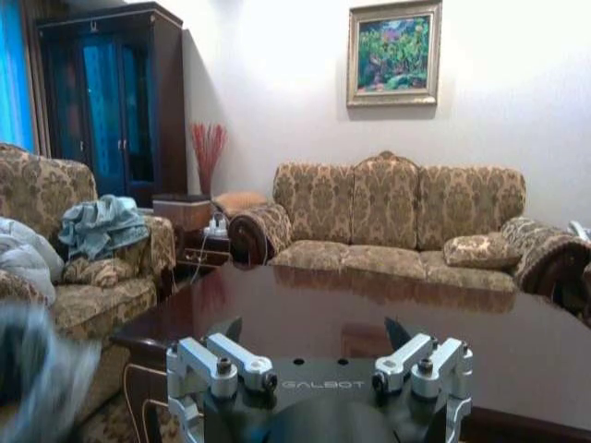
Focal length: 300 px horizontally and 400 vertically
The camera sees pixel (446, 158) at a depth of 2623 millimeters.
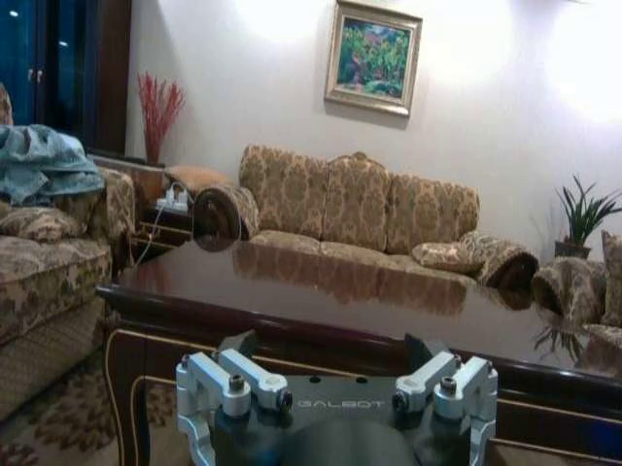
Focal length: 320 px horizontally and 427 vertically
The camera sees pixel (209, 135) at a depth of 2891 millimeters.
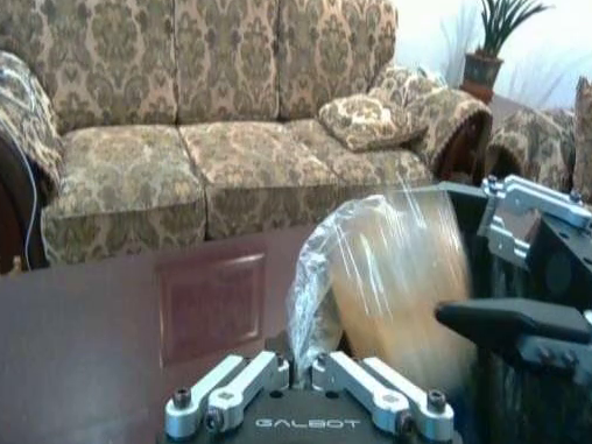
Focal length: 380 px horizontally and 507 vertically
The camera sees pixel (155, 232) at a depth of 1286 millimeters.
